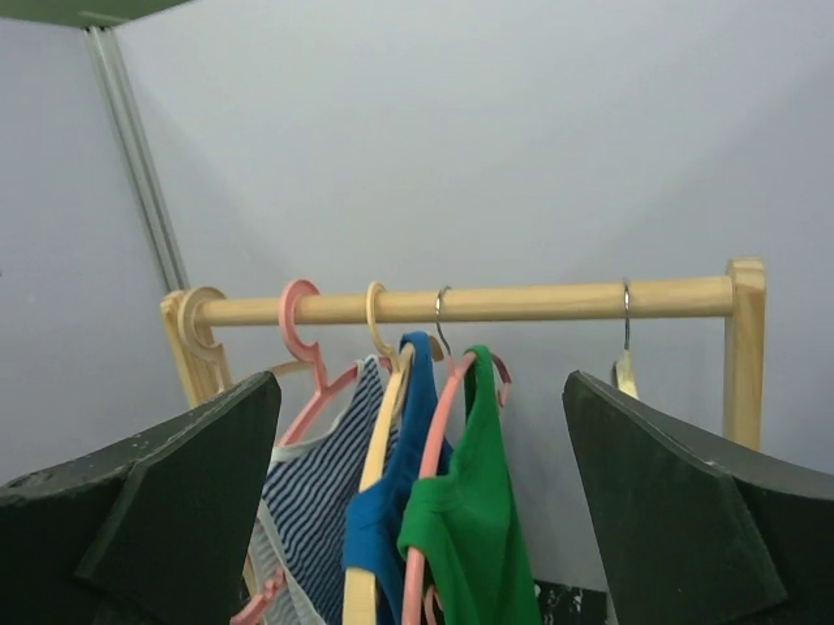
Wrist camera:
(1) How far does the striped cloth located at <310, 485> sit to either side of the jaws?
[a] right: 0.10 m
[b] left: 0.10 m
Solution: b
(2) depth from camera for the striped cloth located at <310, 485>
[a] 1.39 m
[b] 0.79 m
[c] 0.45 m
Solution: c
